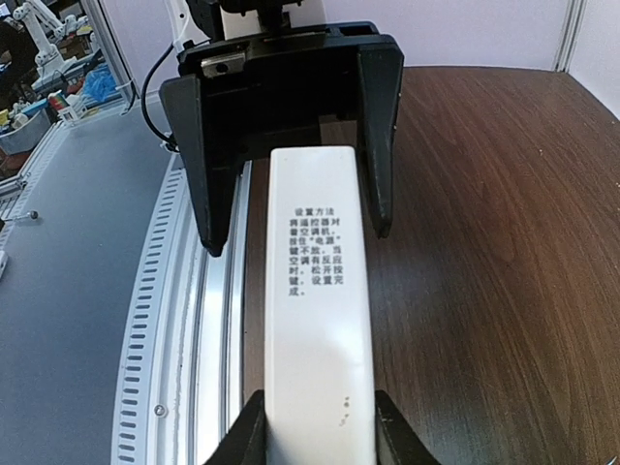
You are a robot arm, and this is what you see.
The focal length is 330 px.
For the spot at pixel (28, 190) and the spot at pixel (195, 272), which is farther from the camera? the spot at pixel (28, 190)
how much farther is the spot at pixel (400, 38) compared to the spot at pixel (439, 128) around 12.4 centimeters
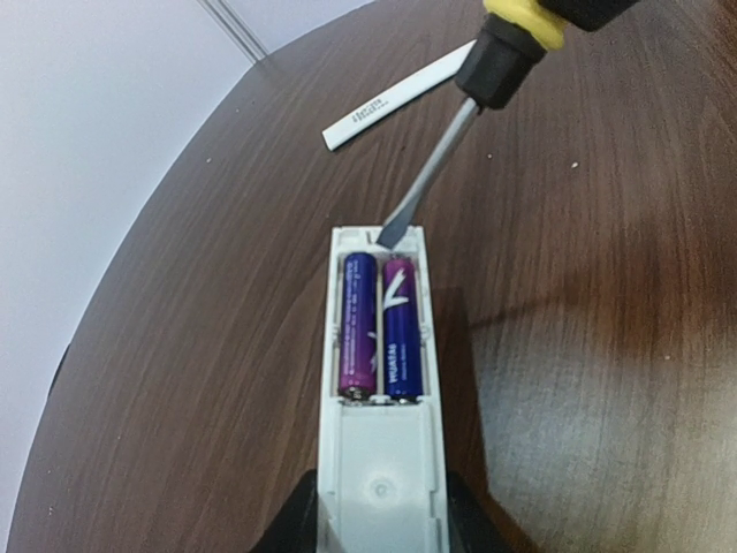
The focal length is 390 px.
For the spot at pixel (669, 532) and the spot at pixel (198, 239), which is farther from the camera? the spot at pixel (198, 239)
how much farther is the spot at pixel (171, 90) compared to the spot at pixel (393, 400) around 43.9 centimeters
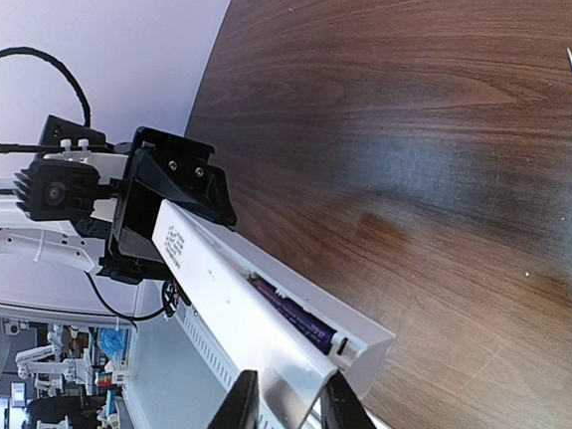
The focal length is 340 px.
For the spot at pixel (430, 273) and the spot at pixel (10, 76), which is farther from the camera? the spot at pixel (10, 76)
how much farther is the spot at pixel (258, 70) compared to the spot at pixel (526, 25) around 29.6 centimeters
